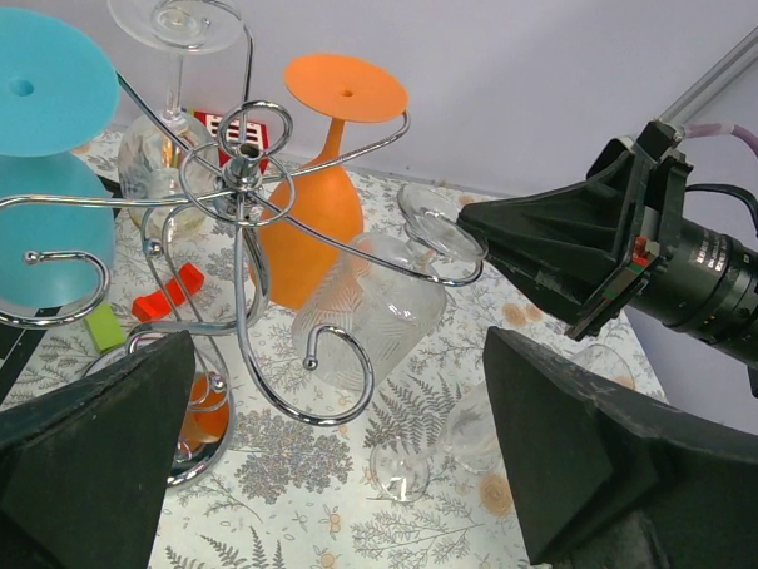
(1) lateral delta fingertips to the green block @ [107, 331]
[cm] Return JSON. Positive means left.
Solution: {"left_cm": 22.7}
(2) How far ahead of the fingertips, along the approach axis, is the green block @ [107, 331] (cm)? Return JSON.
Solution: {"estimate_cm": 20.5}
